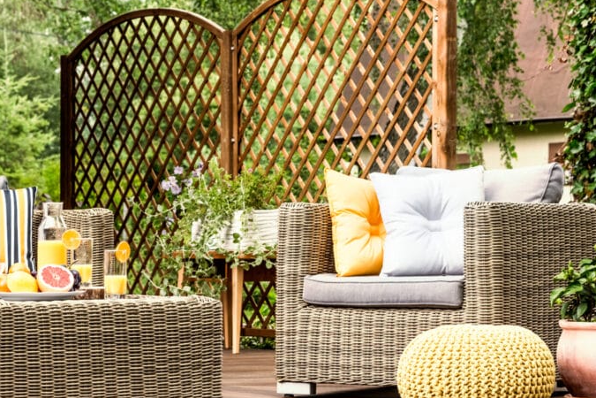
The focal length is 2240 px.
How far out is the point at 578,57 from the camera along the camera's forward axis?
971cm

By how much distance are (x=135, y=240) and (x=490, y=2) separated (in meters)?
6.55

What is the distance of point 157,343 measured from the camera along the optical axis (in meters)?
5.54

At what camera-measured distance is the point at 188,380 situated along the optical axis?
5.62m

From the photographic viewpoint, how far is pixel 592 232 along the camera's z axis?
713 cm

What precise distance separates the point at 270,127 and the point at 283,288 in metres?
3.70

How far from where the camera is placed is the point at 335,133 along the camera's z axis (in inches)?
416

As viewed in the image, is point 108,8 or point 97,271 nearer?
point 97,271

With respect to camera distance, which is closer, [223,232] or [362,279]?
[362,279]

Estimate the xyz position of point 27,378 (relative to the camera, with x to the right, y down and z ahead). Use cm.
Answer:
(-64, 42, 527)

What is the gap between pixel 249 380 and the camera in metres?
8.13

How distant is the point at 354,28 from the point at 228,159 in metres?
1.19

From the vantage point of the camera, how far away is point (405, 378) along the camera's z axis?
244 inches

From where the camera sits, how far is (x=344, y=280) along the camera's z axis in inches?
275

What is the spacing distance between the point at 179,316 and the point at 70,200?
289 inches

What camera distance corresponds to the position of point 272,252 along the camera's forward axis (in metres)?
10.0

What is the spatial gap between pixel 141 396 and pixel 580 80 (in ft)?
14.9

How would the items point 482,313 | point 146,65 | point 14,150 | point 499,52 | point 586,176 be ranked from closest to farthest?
point 482,313
point 586,176
point 146,65
point 499,52
point 14,150

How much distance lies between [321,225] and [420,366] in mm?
1322

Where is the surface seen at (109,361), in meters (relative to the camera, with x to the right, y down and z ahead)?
(-0.46, 0.39, 5.44)

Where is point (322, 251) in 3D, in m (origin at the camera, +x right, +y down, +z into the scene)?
(0.08, 0.17, 7.33)

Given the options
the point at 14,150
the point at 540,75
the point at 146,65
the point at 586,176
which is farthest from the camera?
the point at 14,150

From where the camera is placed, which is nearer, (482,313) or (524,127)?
(482,313)
